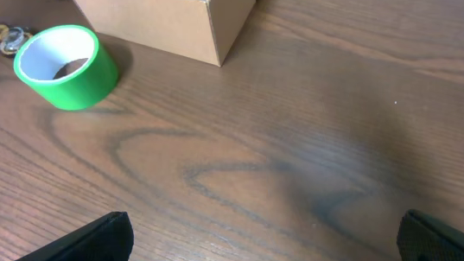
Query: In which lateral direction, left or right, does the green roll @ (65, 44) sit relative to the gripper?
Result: Left.
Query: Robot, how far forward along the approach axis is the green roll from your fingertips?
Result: 0.278 m.
